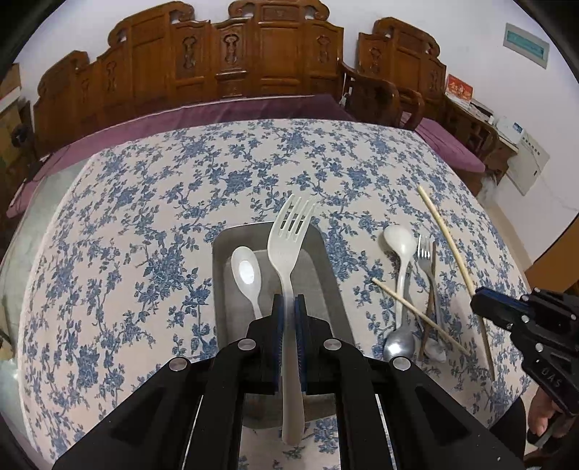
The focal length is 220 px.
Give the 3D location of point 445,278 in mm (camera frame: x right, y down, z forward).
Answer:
(250, 52, 291)

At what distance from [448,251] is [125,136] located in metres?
1.220

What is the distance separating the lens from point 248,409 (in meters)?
0.181

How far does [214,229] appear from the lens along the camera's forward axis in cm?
31.1

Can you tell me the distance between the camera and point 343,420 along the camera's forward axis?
47mm

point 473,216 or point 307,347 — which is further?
point 473,216

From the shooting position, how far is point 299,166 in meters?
0.413

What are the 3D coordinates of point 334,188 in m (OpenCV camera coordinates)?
(0.080, -0.104, 0.383)

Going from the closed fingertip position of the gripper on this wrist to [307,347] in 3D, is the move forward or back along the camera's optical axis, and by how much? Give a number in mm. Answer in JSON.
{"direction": "back", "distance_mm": 52}

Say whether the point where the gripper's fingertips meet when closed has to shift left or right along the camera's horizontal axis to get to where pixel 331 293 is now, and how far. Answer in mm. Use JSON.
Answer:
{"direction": "right", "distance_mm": 47}

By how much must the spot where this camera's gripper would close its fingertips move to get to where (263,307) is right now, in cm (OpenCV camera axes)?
(-2.9, 3.6, 11.9)

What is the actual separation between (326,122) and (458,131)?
3.781ft

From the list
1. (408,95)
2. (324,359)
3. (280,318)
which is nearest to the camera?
(324,359)

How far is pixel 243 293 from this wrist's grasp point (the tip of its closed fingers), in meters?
0.132

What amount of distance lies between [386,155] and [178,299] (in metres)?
0.532

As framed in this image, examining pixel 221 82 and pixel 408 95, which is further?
pixel 221 82

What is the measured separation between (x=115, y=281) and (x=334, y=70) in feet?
4.325

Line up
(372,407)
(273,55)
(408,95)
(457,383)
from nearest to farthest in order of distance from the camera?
1. (372,407)
2. (457,383)
3. (408,95)
4. (273,55)

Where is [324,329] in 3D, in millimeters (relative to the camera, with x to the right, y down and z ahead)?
(16, 37, 92)

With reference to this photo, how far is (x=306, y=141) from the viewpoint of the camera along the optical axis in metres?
0.476

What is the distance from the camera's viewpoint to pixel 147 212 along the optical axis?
0.324 metres

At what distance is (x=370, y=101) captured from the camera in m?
0.733

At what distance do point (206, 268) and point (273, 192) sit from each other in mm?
170

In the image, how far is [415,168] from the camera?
46.6 centimetres

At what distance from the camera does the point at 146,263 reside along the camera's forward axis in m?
0.269

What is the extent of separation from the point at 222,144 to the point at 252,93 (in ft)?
2.500

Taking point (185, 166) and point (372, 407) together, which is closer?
point (372, 407)
